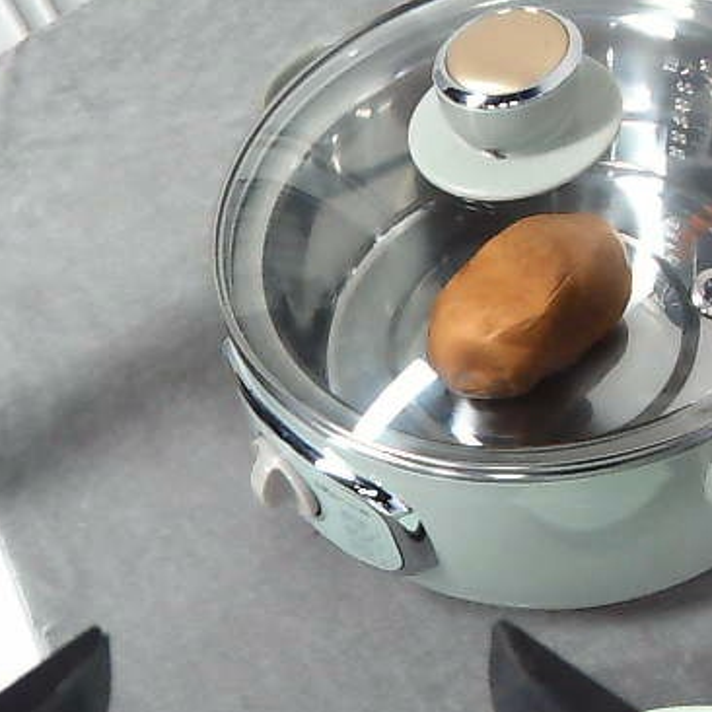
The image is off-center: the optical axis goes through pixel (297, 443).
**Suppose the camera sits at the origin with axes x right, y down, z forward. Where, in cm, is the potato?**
(9.5, -5.9, 34.1)

